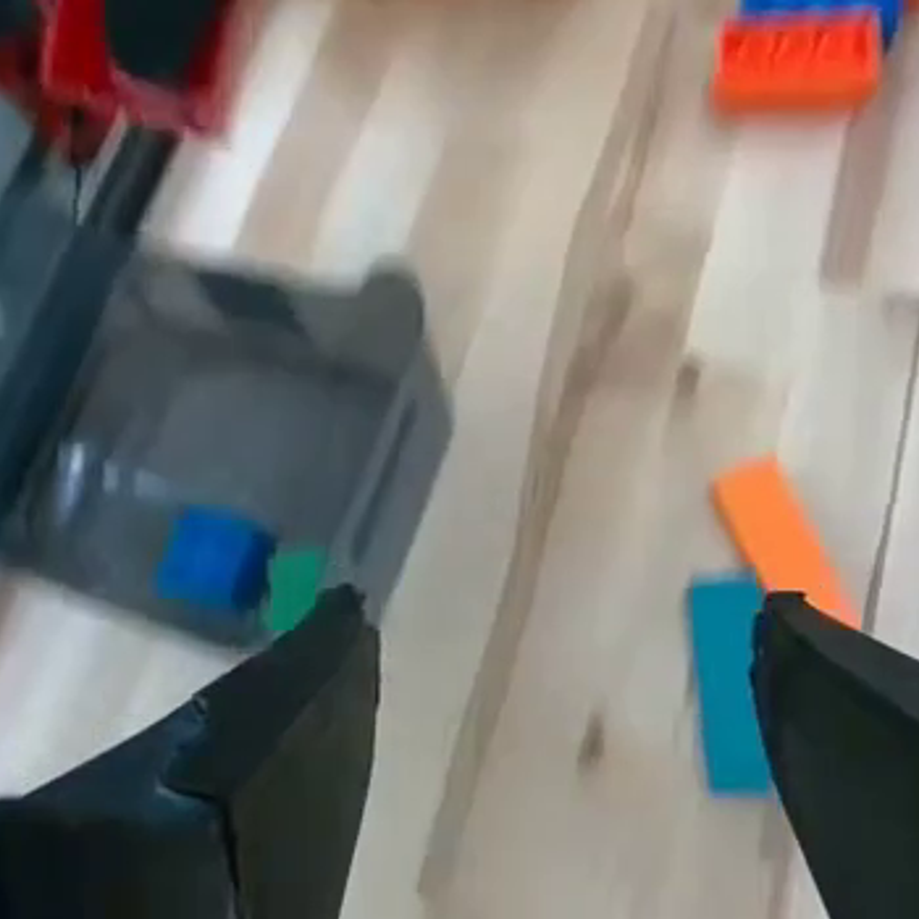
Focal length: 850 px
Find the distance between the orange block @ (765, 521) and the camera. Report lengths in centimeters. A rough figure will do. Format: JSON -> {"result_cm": 30}
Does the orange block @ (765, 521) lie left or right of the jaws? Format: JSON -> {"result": "right"}
